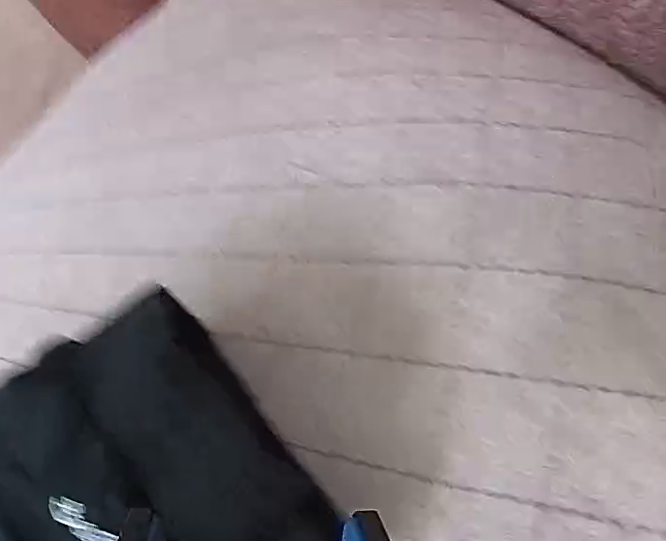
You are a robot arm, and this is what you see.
Q: Camera-to-spot at pixel (x=565, y=173) range, in centimeters?
A: 20.8
Q: Between the spot at pixel (x=270, y=5) and the spot at pixel (x=574, y=282), which is further from where the shot was taken?
A: spot at pixel (x=270, y=5)
Q: Could you work out the distance between the spot at pixel (x=270, y=5) and the spot at pixel (x=565, y=173), in centimeters?
A: 24.8
Q: Compared with the spot at pixel (x=324, y=345), is the spot at pixel (x=403, y=432) farther from the camera? Return a boolean.
A: False
Q: Depth of the spot at pixel (x=565, y=531) from the viewer, in centimeters?
A: 14.3
Q: Judge whether the spot at pixel (x=410, y=246) lies more than 50 centimeters away from the camera. Return a boolean.
A: False
